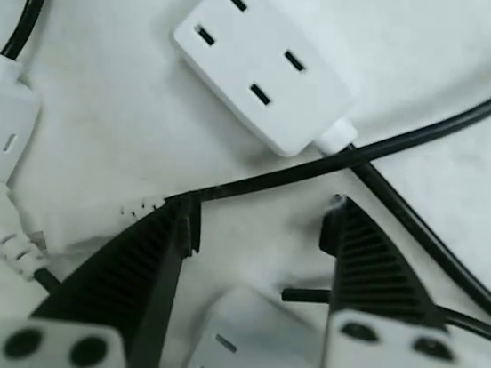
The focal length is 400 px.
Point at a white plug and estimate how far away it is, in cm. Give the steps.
Pixel: (247, 50)
Edge pixels: (201, 2), (340, 148)
Size in the image = √((340 - 201)² + (148 - 2)²) = 202 px
Actual size ≈ 5.7 cm
Distance = focal length · actual size / size in the image = 400 · 5.7 / 202 = 11.3 cm
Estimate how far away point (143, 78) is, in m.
0.134
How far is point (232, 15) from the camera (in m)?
0.110
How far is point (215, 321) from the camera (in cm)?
13.7
